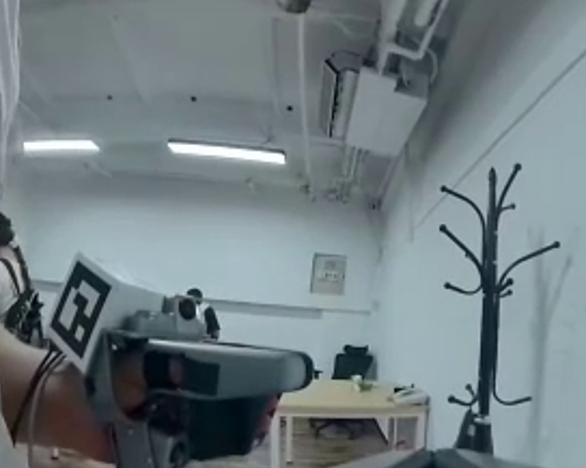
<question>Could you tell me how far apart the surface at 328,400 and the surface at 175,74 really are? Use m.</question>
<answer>3.24</answer>
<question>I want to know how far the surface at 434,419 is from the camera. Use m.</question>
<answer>1.64</answer>
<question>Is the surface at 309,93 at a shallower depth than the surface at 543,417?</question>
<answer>no</answer>
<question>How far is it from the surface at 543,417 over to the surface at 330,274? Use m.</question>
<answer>3.90</answer>
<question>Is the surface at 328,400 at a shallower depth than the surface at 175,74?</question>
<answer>yes</answer>
